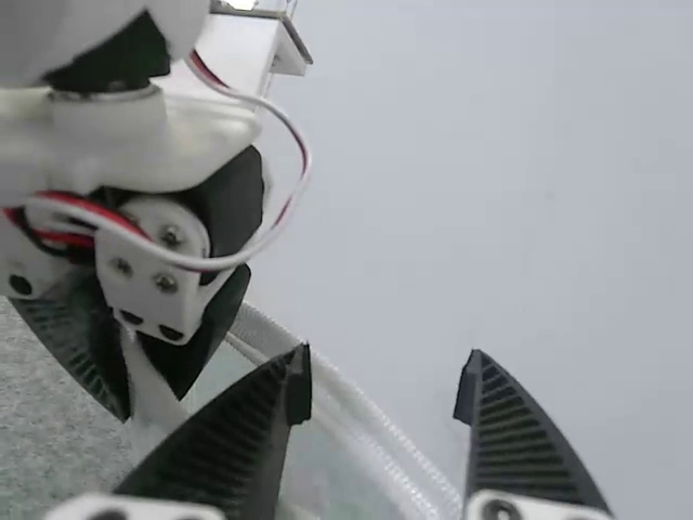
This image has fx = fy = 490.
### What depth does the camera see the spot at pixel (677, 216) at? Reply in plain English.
The camera is 14.0 in from the spot at pixel (677, 216).

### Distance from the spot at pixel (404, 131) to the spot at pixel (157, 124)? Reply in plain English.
Roughly 14.3 in in a straight line.

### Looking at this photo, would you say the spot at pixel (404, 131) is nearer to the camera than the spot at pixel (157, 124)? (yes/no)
no

